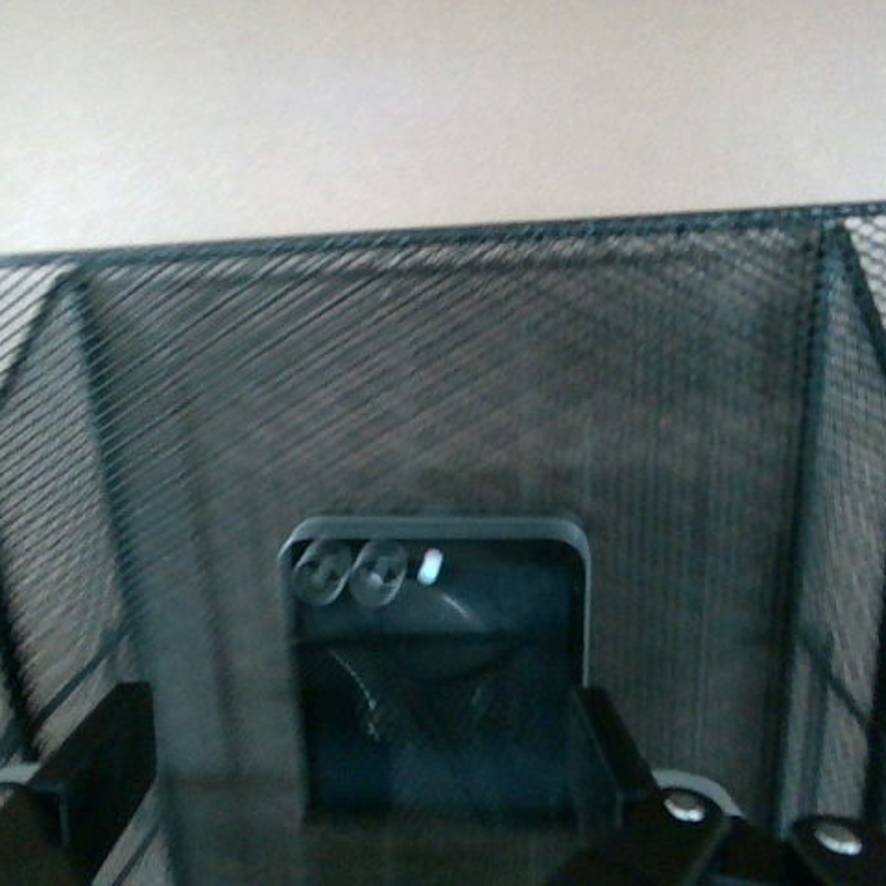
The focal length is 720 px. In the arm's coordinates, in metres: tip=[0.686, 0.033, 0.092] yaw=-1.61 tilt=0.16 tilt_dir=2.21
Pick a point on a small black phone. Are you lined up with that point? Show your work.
Small black phone: pixel (436, 646)
Going straight down, the gripper lands at: (404, 588)
Offset right in the picture ~ 0.010 m
Offset up in the picture ~ -0.021 m
Picture right, in the arm's axes = (cos(yaw), sin(yaw)) = (cos(-1.61), sin(-1.61)) = (-0.039, -0.999)
Picture up, in the arm's axes = (-sin(yaw), cos(yaw)) = (0.999, -0.039)
Move = offset right * picture right + offset up * picture up = 0.010 * (-0.039, -0.999) + (-0.021) * (0.999, -0.039) = (-0.021, -0.009) m
Target = tip + move = (0.686, 0.033) + (-0.021, -0.009) = (0.665, 0.024) m
Distance to move = sqrt((-0.021)**2 + (-0.009)**2) = 0.023 m
Lined up (within 0.02 m)? 0.023 >= 0.02, so no
